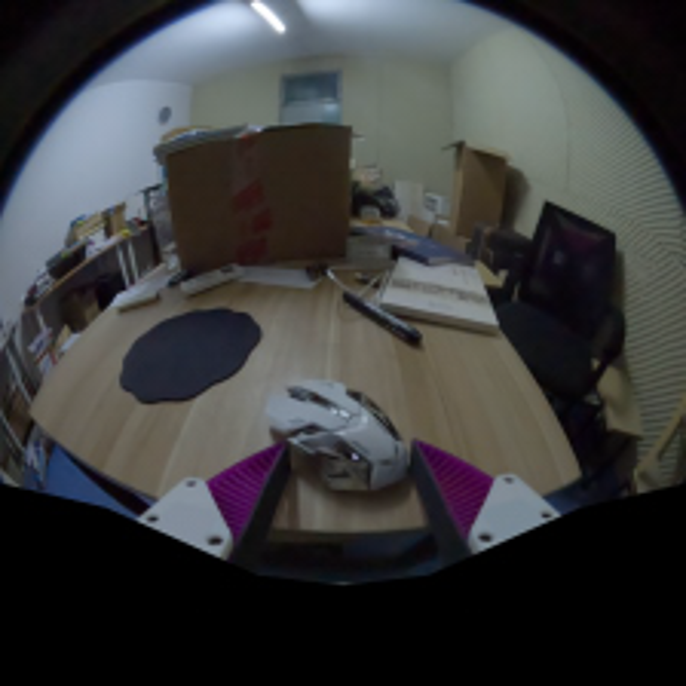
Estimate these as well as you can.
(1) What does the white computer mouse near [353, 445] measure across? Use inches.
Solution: Maybe 2.3 inches.
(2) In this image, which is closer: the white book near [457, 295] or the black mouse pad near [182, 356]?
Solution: The black mouse pad is nearer.
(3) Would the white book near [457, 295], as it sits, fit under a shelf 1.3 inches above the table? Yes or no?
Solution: Yes.
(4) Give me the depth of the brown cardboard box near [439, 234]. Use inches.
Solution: Its depth is about 87.4 inches.
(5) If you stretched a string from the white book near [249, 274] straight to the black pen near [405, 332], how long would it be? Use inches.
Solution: 14.1 inches or so.
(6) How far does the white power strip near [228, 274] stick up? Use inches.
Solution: It's 0.6 inches tall.
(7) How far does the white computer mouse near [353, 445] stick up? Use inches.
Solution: It stands 1.7 inches high.
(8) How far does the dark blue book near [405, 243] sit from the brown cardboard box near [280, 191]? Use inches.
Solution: I'd say 12.3 inches.
